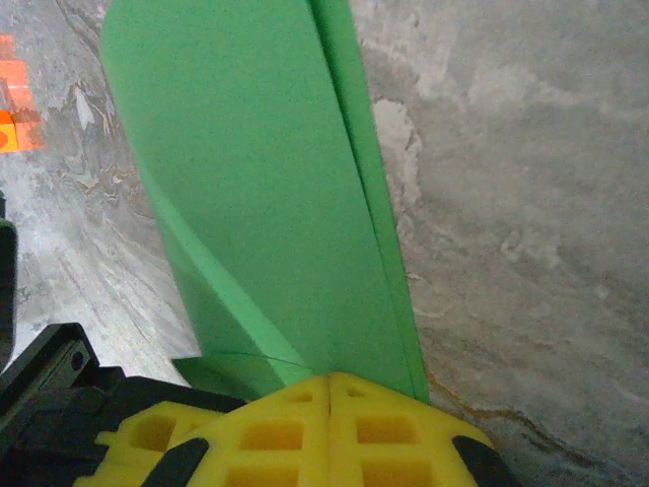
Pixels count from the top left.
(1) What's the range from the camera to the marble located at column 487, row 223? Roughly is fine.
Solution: 6 centimetres, roughly.
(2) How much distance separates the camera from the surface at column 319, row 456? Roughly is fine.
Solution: Close to 6 centimetres.
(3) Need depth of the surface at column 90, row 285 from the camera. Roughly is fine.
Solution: Roughly 27 centimetres.
